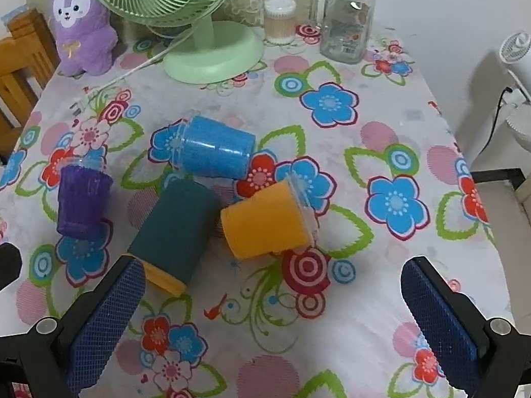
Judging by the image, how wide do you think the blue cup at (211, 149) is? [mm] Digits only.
81

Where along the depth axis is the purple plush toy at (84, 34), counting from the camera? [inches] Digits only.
17.2

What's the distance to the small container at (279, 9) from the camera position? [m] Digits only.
0.470

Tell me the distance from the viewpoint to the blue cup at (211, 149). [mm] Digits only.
325

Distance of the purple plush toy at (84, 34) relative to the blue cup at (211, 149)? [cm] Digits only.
35.9

